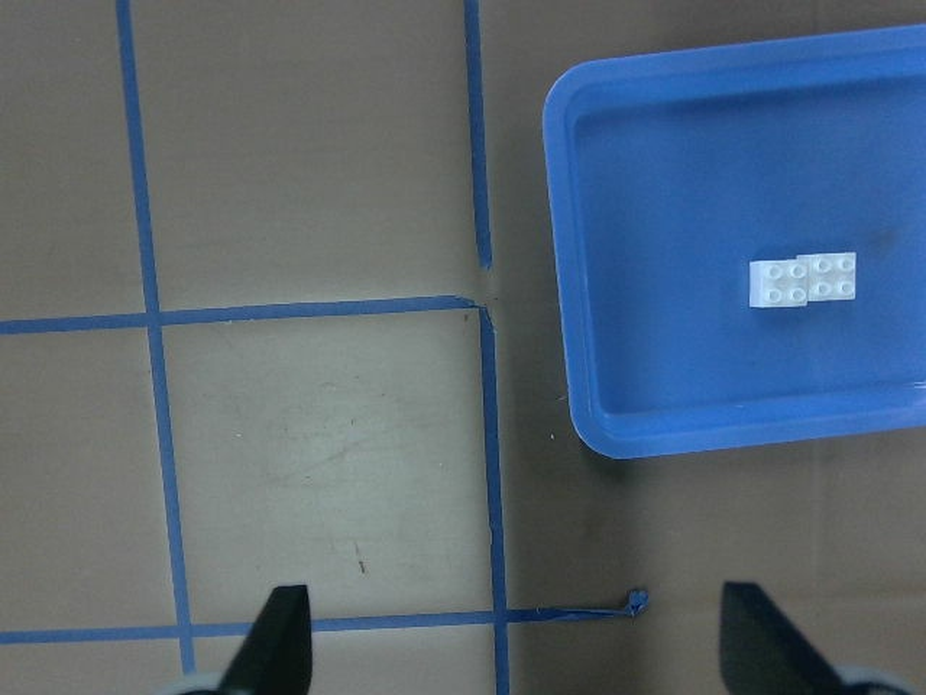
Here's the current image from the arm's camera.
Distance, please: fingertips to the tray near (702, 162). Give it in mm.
394 millimeters.
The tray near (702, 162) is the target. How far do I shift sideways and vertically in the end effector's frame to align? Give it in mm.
150 millimeters right, 153 millimeters up.
